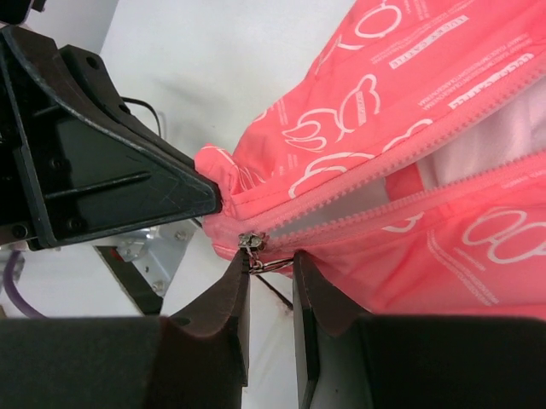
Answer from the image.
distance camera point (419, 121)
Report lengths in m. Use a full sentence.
From where the picture was taken, point (419, 121) is about 0.149 m away.
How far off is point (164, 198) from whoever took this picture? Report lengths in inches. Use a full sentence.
Looking through the camera, point (164, 198) is about 6.2 in away.
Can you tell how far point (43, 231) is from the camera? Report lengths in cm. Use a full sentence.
The depth of point (43, 231) is 16.0 cm.
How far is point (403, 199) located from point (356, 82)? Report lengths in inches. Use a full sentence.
The actual distance between point (403, 199) and point (356, 82) is close to 3.3 in.
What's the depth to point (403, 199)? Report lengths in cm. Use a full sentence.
Point (403, 199) sits 17.1 cm from the camera.
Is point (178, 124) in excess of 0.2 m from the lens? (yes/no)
yes
